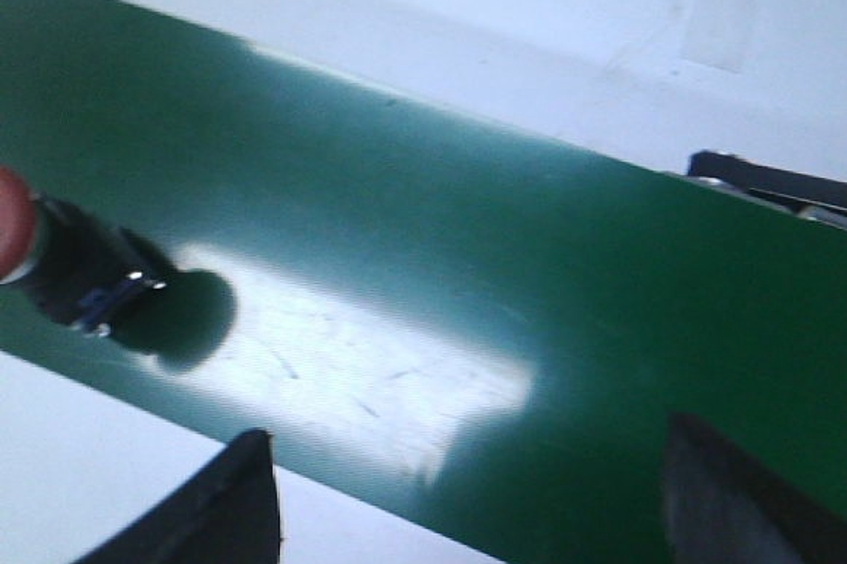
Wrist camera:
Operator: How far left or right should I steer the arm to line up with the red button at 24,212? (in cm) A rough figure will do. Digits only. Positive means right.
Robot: -13
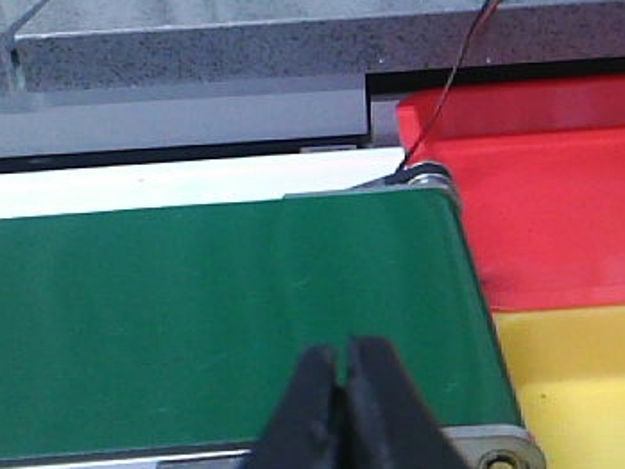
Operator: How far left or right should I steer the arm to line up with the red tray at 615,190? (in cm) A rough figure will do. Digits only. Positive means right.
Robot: 16
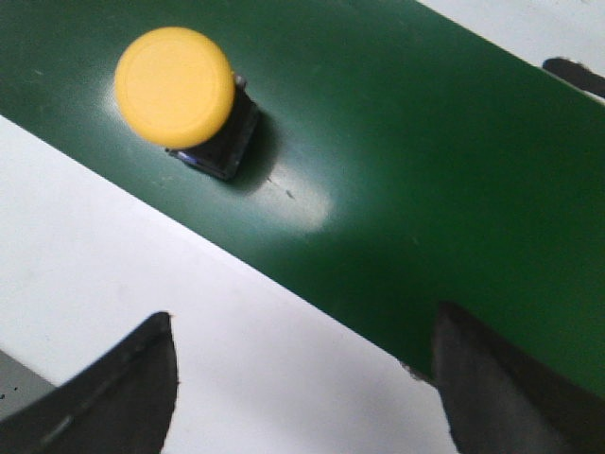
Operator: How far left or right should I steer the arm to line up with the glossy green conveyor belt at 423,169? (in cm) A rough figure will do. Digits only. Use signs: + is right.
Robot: 5
